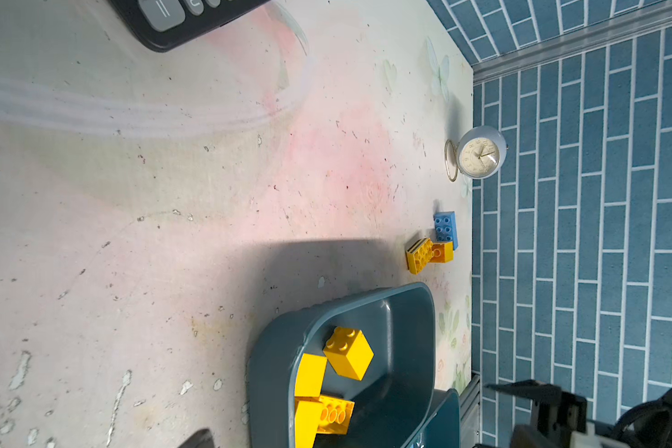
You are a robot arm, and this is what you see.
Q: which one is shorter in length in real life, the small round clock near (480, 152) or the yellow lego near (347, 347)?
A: yellow lego
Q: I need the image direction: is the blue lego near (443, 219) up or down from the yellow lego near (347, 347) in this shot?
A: up
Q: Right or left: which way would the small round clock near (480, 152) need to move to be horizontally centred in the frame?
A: left
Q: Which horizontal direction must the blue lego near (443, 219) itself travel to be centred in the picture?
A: left
